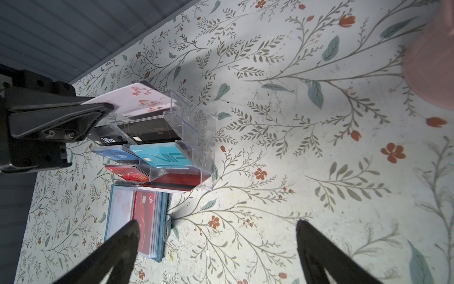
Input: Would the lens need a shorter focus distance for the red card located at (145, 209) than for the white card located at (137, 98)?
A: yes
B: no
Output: B
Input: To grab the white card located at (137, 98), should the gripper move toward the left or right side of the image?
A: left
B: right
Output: A
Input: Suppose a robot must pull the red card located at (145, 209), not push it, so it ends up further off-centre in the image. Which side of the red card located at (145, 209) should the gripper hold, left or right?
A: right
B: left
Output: B
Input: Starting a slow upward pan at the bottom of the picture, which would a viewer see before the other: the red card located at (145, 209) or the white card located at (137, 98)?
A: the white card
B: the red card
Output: B
